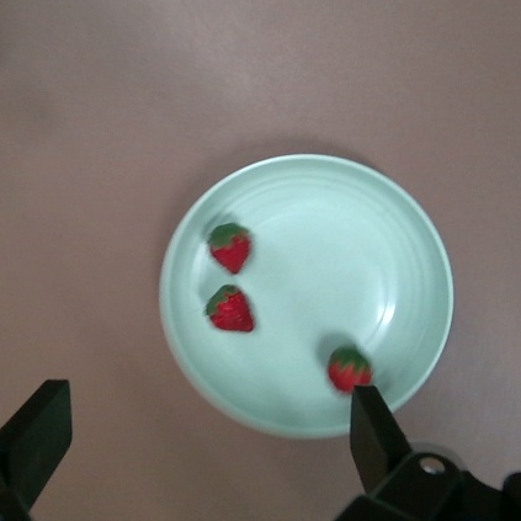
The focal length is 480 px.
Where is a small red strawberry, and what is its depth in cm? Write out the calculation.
Pixel: (228, 310)
Edges: (214, 295), (250, 331)
Size in pixels = √((250 - 214)² + (331 - 295)²) = 51 px
Actual size ≈ 3.7 cm
Distance from the camera = focal length · actual size / size in pixels = 480 · 3.7 / 51 = 34.8 cm
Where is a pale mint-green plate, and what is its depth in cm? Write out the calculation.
Pixel: (345, 267)
Edges: (160, 296), (452, 296)
Size in pixels = 452 - 160 = 292 px
Actual size ≈ 19.9 cm
Distance from the camera = focal length · actual size / size in pixels = 480 · 19.9 / 292 = 32.7 cm
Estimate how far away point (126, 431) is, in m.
0.39
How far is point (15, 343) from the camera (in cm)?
38.8
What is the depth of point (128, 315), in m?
0.37
